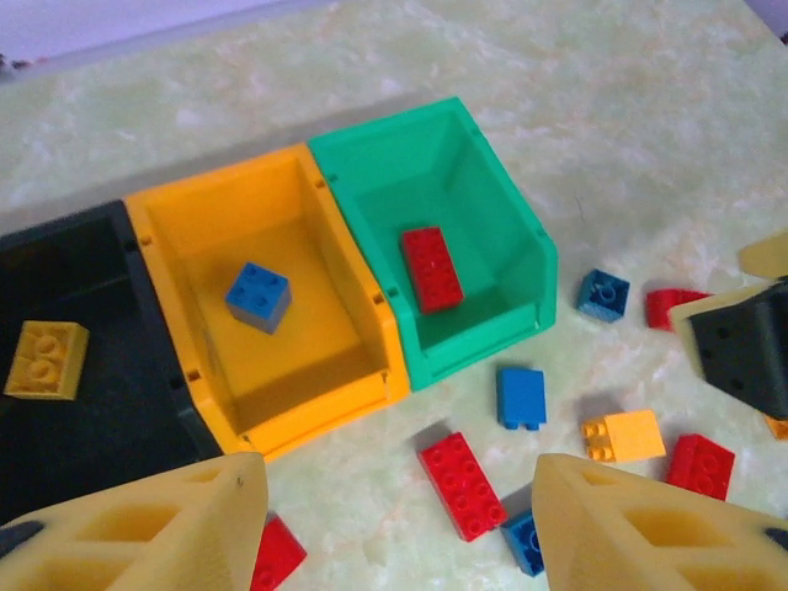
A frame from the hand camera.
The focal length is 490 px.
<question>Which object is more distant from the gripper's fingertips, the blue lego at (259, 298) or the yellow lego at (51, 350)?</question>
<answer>The yellow lego</answer>
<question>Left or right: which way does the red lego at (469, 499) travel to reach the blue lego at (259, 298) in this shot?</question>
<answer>Left</answer>
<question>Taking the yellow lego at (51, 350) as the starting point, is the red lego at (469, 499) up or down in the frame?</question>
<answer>Down</answer>
